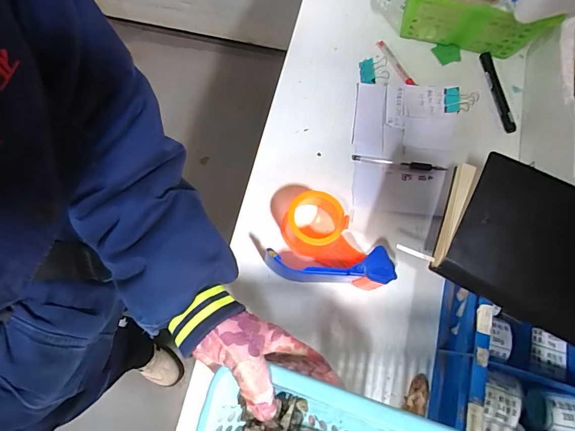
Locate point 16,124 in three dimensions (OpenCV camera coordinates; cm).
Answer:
(-13.4, -4.5, 16.9)

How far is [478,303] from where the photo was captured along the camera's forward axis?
43.6 centimetres

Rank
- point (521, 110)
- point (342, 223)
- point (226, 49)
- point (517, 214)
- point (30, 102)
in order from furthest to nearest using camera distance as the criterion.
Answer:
1. point (226, 49)
2. point (521, 110)
3. point (342, 223)
4. point (517, 214)
5. point (30, 102)

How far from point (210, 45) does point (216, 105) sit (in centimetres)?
25.6

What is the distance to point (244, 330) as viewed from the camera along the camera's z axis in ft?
1.032

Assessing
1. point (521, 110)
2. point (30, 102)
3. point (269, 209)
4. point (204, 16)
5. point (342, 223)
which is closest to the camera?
point (30, 102)

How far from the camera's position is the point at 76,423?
1.133m

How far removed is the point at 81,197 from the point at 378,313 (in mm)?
397

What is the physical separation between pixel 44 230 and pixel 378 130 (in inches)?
19.63

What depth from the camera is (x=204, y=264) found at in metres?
0.306

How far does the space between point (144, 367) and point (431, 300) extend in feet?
2.996

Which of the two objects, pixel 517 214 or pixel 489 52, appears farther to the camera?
pixel 489 52

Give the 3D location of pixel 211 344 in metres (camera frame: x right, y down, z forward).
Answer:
(-0.063, 0.103, 0.309)

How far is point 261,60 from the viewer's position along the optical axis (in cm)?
147.3

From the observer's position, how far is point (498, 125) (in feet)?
2.018

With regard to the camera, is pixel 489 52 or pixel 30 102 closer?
pixel 30 102

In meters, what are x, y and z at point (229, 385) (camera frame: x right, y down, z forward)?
(-0.051, 0.143, 0.329)

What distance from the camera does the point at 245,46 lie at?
1472 mm

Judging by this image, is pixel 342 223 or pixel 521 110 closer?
pixel 342 223

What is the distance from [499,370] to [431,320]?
85mm

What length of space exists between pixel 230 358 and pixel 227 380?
0.041m

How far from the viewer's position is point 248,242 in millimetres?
534

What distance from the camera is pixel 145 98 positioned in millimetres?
313
